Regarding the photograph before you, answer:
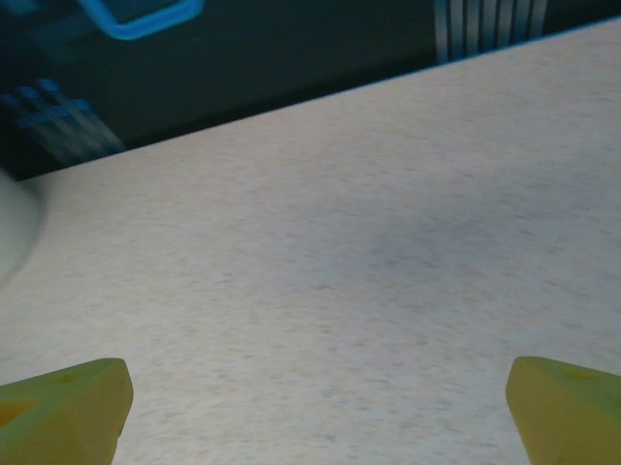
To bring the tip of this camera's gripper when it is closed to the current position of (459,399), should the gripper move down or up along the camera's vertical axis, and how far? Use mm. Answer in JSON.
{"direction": "down", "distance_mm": 84}

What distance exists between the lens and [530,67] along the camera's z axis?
1.399ft

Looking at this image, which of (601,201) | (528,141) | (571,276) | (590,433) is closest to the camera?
(590,433)

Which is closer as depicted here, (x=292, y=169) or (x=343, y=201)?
(x=343, y=201)

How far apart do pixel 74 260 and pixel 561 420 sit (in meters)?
0.552

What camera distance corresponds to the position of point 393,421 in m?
0.280

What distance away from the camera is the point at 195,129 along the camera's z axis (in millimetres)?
582

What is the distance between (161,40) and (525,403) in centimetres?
53.1

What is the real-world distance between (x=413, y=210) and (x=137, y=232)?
1.120 ft

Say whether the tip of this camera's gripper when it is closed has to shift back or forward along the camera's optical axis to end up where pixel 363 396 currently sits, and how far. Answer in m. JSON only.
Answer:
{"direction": "forward", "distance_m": 0.202}

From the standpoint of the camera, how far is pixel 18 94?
1.741ft

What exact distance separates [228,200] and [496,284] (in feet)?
1.008

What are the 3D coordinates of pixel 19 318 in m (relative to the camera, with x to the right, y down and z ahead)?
(-0.361, 0.101, 0.465)

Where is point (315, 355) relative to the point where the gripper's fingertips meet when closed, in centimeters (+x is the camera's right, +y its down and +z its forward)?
(0.2, 6.7, 23.2)

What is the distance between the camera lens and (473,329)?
0.297 meters

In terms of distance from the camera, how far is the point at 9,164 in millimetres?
637

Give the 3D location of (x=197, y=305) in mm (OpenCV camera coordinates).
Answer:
(-118, 72, 392)

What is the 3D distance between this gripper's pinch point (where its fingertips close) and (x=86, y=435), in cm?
5.1

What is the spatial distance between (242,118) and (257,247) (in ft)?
0.811

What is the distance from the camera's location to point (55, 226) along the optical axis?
546mm

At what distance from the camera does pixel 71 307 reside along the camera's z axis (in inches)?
17.57

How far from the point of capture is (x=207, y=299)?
39.2 centimetres

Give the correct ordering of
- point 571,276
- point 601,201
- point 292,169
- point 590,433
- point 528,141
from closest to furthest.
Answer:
point 590,433 < point 571,276 < point 601,201 < point 528,141 < point 292,169

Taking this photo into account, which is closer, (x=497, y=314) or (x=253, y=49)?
(x=497, y=314)

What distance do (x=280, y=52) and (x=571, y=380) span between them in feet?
1.618

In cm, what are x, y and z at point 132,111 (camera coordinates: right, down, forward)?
(-26.4, -18.4, 55.6)
